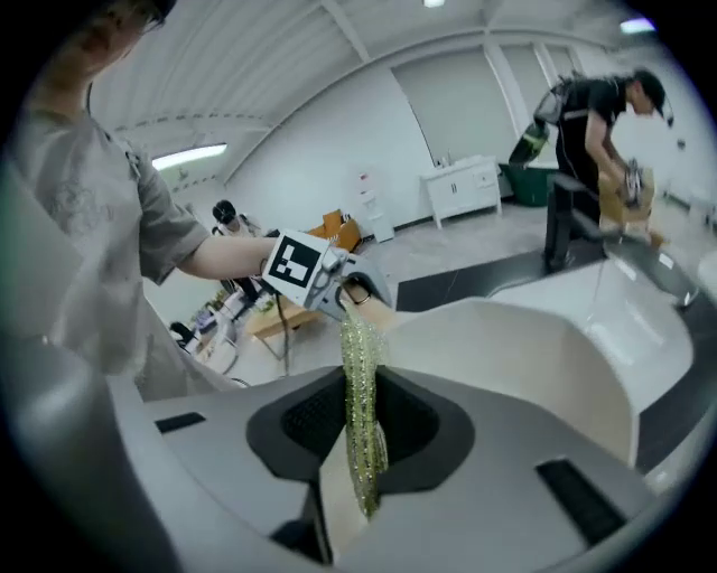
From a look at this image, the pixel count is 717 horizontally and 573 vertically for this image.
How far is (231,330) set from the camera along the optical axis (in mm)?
2298

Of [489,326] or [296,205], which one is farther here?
[296,205]

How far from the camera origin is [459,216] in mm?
2451

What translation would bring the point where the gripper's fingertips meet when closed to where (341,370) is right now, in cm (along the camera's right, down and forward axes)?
(-0.6, 0.0, -0.9)

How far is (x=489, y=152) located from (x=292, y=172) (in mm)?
3400

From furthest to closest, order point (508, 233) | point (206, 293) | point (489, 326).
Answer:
point (206, 293) > point (508, 233) > point (489, 326)

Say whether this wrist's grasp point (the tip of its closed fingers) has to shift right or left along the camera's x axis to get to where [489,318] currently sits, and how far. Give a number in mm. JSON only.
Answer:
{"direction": "right", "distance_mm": 175}

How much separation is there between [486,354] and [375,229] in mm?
2888

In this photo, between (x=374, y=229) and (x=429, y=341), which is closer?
(x=429, y=341)

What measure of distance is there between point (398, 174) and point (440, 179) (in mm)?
747

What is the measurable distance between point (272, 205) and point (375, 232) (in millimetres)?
2321

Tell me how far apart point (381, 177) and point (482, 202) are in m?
1.62

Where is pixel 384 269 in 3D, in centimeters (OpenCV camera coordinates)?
(29.2, -21.0, 224.5)

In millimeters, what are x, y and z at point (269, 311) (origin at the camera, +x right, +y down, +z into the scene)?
(-797, 229, 1332)

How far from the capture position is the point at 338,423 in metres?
0.08

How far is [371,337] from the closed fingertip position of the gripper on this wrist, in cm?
2.3

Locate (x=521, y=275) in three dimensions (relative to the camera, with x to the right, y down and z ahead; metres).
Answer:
(0.353, -0.020, 0.297)

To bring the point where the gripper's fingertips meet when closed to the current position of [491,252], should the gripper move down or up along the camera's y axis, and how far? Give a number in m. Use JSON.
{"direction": "up", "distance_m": 0.406}

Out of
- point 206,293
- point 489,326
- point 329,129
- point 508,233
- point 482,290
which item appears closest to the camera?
point 489,326

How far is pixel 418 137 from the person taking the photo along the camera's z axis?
6.628 feet

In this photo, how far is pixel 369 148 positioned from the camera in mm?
2281

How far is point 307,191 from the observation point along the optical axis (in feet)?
9.60

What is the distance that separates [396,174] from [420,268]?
169.1cm

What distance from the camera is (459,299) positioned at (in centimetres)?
34.2

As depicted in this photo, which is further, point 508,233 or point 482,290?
point 508,233

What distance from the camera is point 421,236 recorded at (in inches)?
98.09

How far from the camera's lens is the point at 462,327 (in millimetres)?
215
